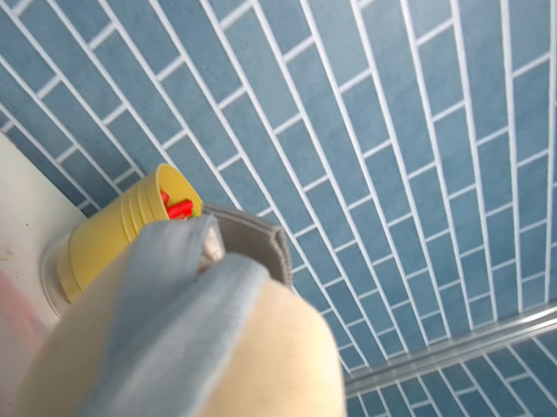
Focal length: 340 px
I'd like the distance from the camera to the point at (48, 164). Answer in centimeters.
Roughly 38.7 centimeters from the viewpoint.

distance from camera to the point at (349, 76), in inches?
Estimated at 16.8 inches.

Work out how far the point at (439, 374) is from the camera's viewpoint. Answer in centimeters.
74.6 centimeters, roughly.

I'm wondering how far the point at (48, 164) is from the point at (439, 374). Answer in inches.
Looks like 31.5 inches.

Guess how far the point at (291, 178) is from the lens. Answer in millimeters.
It's roughly 481 millimeters from the lens.

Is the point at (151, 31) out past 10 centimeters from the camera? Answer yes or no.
yes

